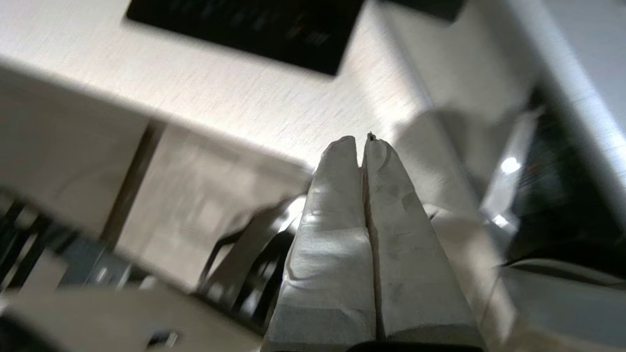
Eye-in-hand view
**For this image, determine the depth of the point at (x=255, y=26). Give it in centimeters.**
Approx. 47.7 centimeters.

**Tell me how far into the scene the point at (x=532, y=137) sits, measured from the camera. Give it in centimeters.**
Approx. 37.9 centimeters.

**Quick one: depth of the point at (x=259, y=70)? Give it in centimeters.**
Approx. 46.9 centimeters.

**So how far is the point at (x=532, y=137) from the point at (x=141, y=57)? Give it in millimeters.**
Approx. 469 millimeters.

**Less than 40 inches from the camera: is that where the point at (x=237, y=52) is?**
Yes.

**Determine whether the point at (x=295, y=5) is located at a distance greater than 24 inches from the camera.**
No.

